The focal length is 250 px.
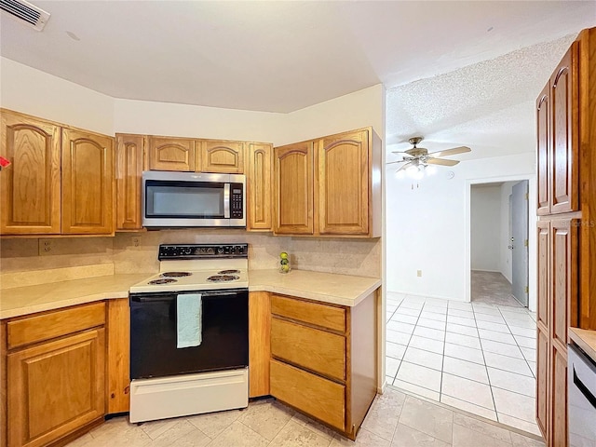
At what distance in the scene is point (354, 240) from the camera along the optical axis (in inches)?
84.5

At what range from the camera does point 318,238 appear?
92.7 inches

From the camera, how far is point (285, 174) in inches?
86.4

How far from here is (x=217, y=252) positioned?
238cm

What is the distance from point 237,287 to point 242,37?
161 centimetres

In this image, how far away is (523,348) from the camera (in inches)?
106

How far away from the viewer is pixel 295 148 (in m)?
2.12

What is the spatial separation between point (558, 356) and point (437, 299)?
11.5ft

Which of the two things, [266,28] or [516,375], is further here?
[516,375]

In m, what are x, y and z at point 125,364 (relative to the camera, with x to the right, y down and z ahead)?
(-1.17, 0.96, 1.70)

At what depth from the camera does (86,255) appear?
2139mm

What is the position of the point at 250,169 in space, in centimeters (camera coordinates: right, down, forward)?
(-43, -49, 226)

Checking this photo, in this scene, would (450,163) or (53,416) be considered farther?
(450,163)

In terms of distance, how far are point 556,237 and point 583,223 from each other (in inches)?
9.1

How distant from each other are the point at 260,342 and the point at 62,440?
128 cm

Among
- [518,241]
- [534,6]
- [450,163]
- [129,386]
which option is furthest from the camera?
[518,241]

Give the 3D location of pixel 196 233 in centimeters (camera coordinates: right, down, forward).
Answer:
(-98, 9, 241)

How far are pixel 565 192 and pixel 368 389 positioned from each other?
5.44 ft

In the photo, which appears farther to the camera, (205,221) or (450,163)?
(450,163)

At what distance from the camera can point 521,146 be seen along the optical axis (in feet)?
11.6

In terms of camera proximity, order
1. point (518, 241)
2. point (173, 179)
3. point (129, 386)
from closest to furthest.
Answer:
point (129, 386) < point (173, 179) < point (518, 241)

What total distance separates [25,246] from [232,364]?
175cm

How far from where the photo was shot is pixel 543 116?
4.79 feet
